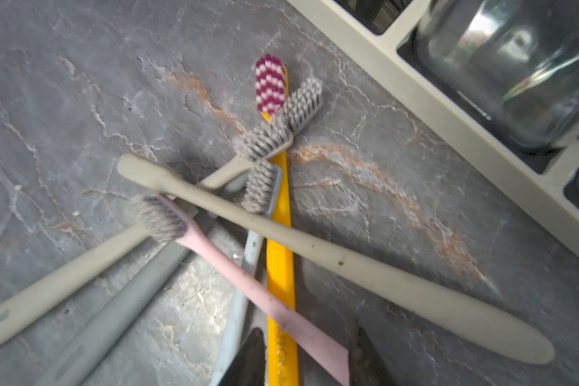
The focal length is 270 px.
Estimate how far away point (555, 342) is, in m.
0.108
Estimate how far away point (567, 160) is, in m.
0.096
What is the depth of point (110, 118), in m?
0.131
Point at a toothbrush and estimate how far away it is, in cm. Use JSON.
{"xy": [456, 311], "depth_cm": 10.1}
